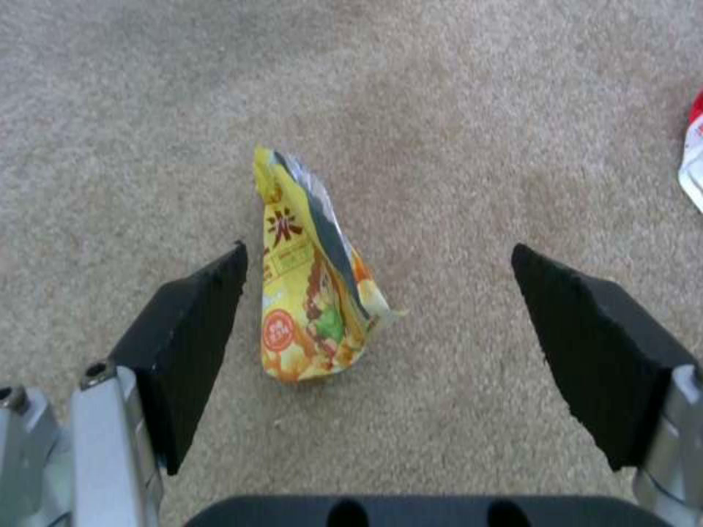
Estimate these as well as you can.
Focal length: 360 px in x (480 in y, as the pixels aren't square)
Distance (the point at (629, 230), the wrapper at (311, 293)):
20.4 centimeters
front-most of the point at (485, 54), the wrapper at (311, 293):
The wrapper at (311, 293)
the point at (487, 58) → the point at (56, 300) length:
30.8 centimeters
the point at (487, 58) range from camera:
27.1 centimeters
